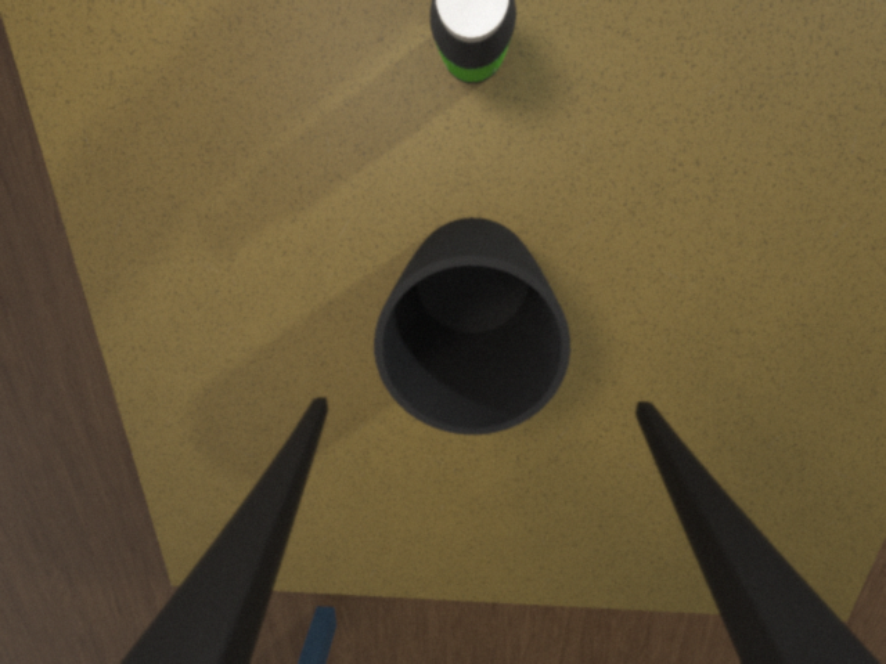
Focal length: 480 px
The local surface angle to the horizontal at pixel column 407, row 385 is 90 degrees.
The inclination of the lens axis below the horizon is 67 degrees.
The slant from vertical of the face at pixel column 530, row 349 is 1 degree.
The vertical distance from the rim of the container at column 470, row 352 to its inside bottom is 13.5 centimetres.
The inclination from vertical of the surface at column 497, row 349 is 2 degrees.
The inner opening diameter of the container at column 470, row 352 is 9.4 centimetres.
